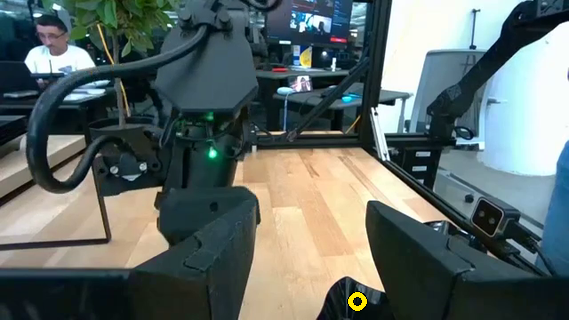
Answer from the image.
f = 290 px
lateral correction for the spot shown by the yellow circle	right
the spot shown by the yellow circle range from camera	0.263 m
